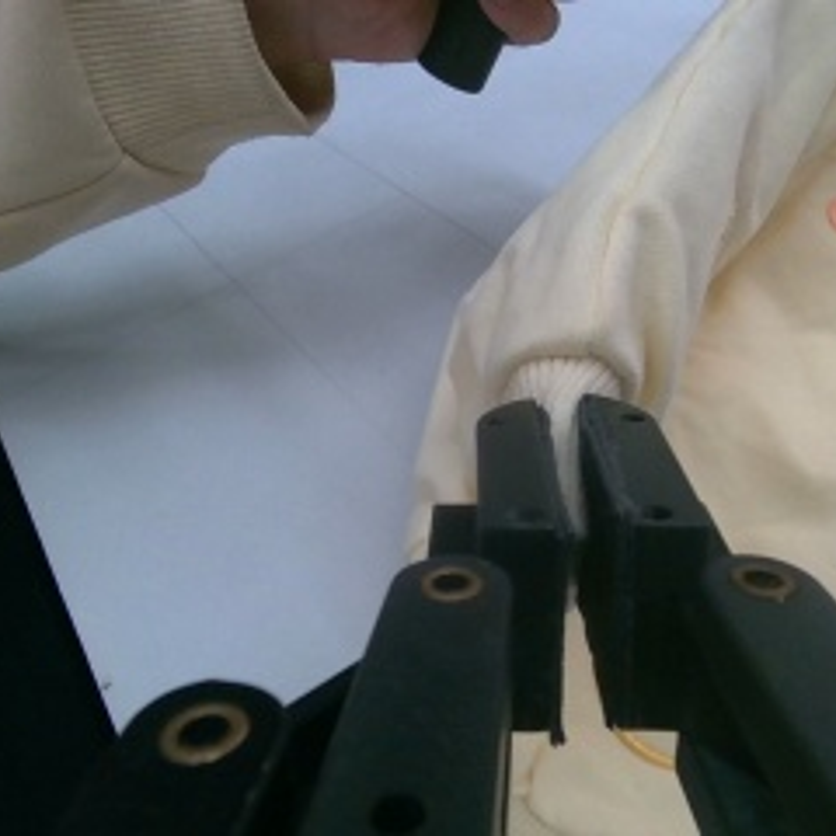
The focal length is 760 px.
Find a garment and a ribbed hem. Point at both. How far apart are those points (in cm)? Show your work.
Garment: pixel (33, 113), depth: about 22.3 cm
Ribbed hem: pixel (186, 88), depth: about 22.5 cm
Offset across the image: about 4.5 cm
Depth offset = 22.5 - 22.3 = 0.2 cm
Straight-line distance = sqrt(offset across the image^2 + depth offset^2) = sqrt(4.5^2 + 0.2^2) = 4.5 cm
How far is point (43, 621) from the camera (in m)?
0.287
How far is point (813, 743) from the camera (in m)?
0.051
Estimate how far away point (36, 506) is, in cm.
25.8
